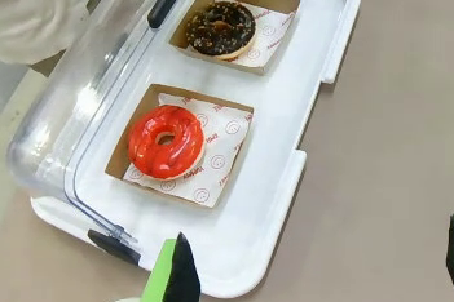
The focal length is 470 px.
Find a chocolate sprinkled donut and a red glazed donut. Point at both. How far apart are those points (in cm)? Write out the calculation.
Chocolate sprinkled donut: pixel (221, 27), depth ≈ 61.6 cm
Red glazed donut: pixel (166, 141), depth ≈ 53.3 cm
Gap across the image ≈ 15.4 cm
Depth gap = 61.6 - 53.3 = 8.3 cm
Distance = √(gap across the image² + depth gap²) = √(15.4² + 8.3²) = 17.5 cm
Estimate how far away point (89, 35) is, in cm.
43.7
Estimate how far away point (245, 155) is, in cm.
53.4
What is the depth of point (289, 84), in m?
0.583
